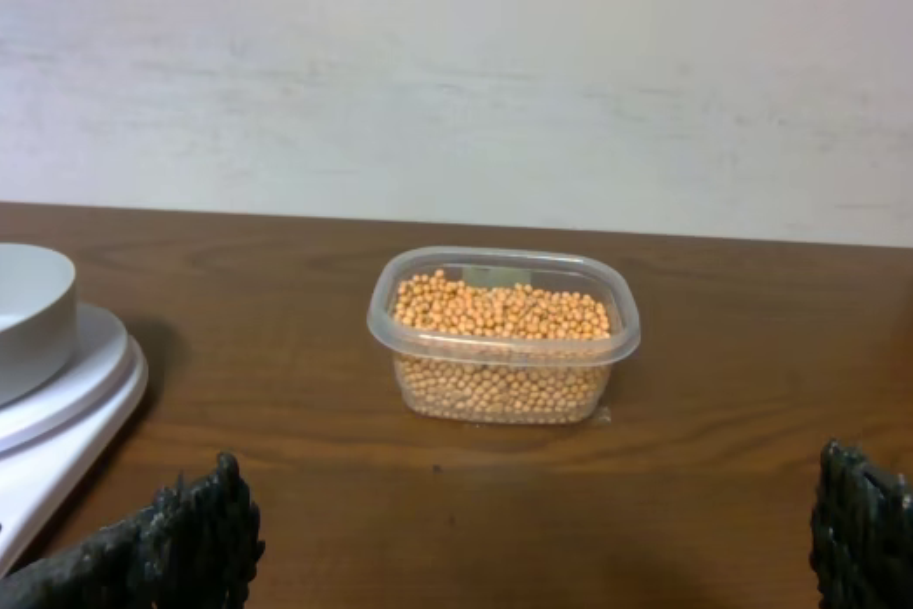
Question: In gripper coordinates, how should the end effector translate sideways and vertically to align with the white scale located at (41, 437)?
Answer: 0.239 metres left; 0.101 metres down.

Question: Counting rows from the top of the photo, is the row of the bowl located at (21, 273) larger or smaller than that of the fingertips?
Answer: Smaller.

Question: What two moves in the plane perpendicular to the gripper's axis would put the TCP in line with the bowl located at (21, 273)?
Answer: 0.287 metres left; 0.042 metres down.

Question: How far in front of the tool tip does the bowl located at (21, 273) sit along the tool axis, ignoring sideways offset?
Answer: 0.226 metres.

